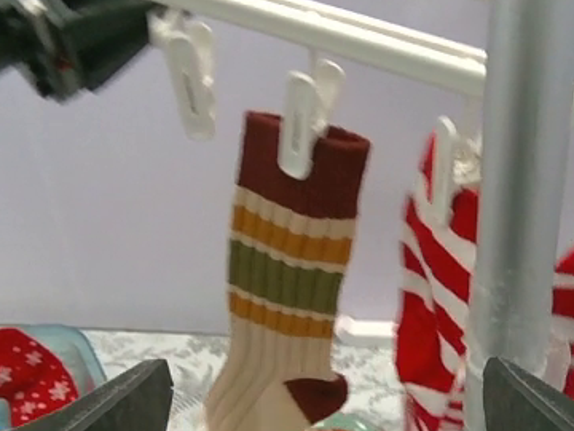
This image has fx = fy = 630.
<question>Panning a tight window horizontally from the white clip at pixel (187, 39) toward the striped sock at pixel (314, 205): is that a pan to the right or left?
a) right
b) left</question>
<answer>a</answer>
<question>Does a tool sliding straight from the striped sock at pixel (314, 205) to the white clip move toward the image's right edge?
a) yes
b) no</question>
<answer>b</answer>
